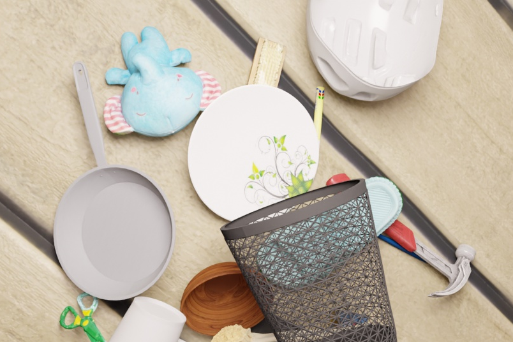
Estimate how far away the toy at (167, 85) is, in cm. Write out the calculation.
Edge pixels: (106, 81), (217, 81)
Actual span ≈ 17.1 cm
Span in the image = 217 - 106 = 111 px
Focal length ≈ 590 px
Distance from the camera = focal length * actual span / span in the image = 590 * 17.1 / 111 = 90.9 cm
